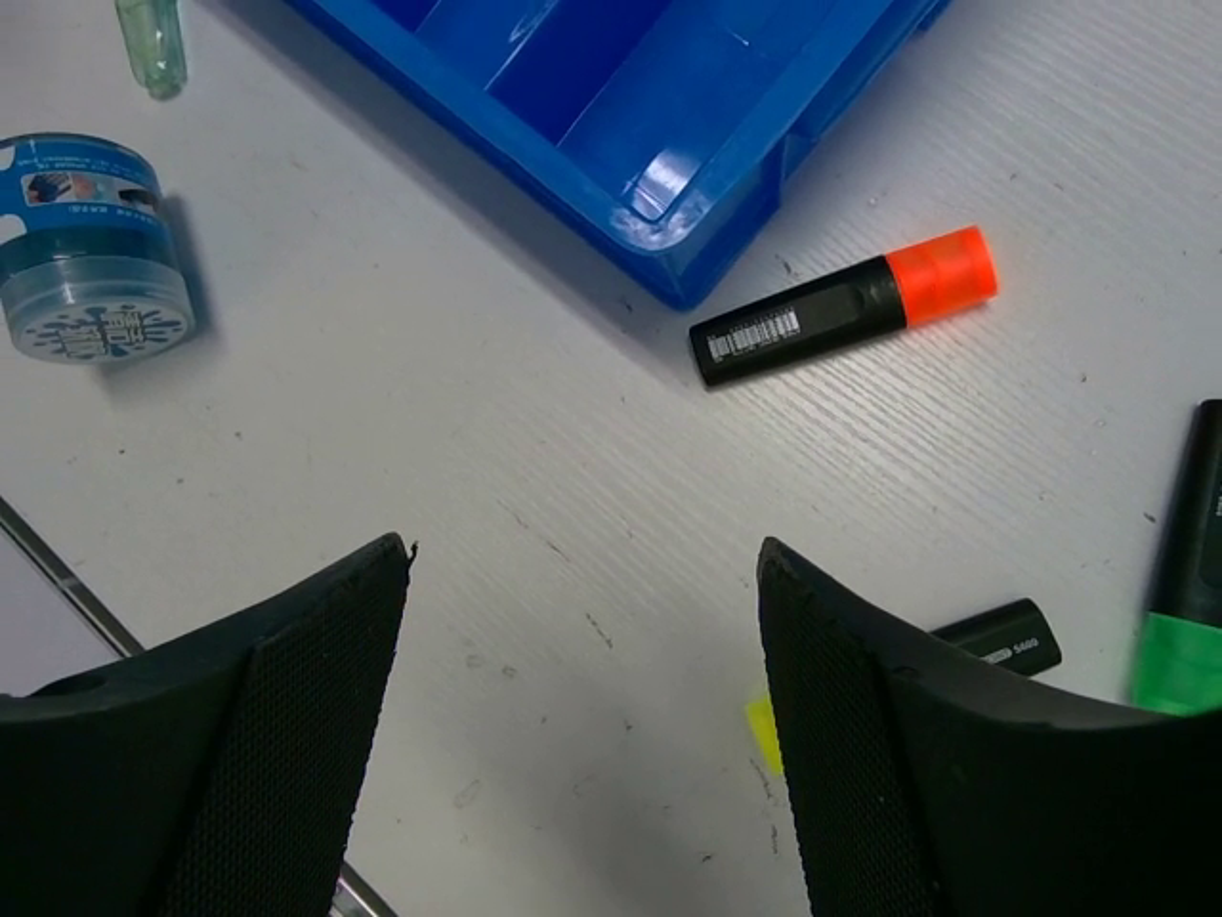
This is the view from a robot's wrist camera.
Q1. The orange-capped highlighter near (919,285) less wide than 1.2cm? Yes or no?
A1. No

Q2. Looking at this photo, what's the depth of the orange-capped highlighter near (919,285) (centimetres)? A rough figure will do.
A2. Approx. 25cm

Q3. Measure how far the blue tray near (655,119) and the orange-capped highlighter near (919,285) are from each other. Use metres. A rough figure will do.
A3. Approx. 0.12m

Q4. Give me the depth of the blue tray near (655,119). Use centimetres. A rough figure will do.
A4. Approx. 29cm

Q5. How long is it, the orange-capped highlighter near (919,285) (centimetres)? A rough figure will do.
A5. Approx. 10cm

